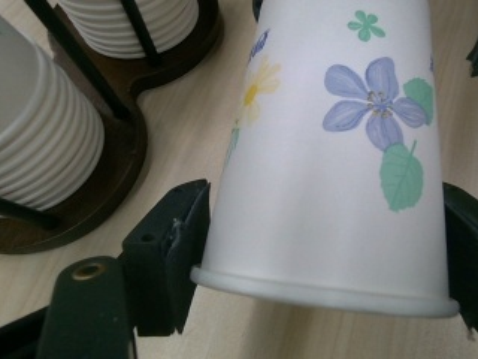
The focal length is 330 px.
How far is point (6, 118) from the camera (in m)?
0.114
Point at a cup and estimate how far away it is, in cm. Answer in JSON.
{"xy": [330, 163], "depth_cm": 5.9}
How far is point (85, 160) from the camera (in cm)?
15.5
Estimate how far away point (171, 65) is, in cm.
19.0
